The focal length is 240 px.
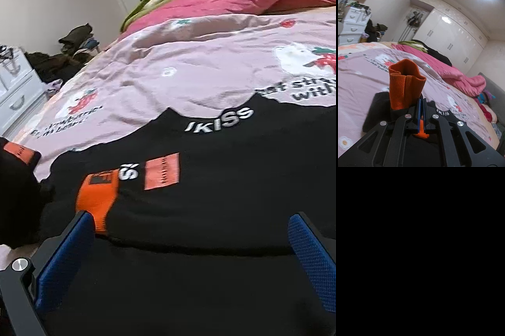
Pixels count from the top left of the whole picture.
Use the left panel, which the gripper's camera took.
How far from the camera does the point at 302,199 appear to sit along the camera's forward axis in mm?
180

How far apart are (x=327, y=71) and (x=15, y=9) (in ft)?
7.888

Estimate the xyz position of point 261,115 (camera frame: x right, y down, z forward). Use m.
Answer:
(0.117, -0.064, 0.278)

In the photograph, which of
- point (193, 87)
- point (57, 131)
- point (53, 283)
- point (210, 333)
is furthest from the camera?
point (57, 131)

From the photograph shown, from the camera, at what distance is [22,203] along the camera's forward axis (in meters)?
0.255

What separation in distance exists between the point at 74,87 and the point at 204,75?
49.4 centimetres

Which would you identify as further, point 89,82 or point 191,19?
point 89,82

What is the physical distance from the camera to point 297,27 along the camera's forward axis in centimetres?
44.9

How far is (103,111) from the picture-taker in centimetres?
48.3

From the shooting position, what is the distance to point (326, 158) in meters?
0.189

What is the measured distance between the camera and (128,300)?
0.581ft

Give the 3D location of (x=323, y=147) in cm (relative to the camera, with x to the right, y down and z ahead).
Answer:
(15.0, -1.8, 19.7)

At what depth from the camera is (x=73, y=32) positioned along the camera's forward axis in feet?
6.359

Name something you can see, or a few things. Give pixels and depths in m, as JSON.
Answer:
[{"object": "black sweater", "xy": [232, 187], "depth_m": 0.219}]

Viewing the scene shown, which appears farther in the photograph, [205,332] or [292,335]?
[205,332]

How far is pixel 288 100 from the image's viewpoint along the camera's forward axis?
11.48 inches

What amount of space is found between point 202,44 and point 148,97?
8.80 inches

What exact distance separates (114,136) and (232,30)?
457mm
